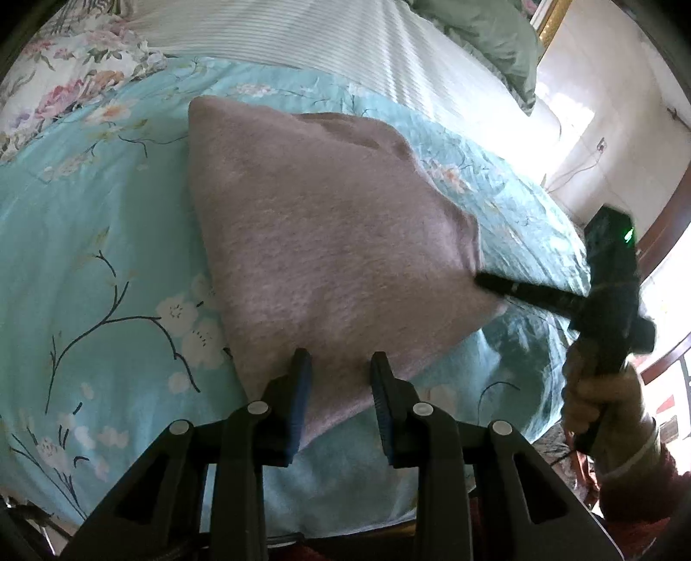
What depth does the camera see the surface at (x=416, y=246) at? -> 18.4 cm
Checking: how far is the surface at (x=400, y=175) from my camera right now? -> 22.7 cm
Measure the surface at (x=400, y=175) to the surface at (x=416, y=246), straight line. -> 8.6 cm
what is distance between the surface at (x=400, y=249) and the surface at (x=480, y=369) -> 11.8 cm
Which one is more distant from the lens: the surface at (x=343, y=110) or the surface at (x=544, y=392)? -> the surface at (x=343, y=110)
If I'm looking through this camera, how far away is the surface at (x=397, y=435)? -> 7.0 cm
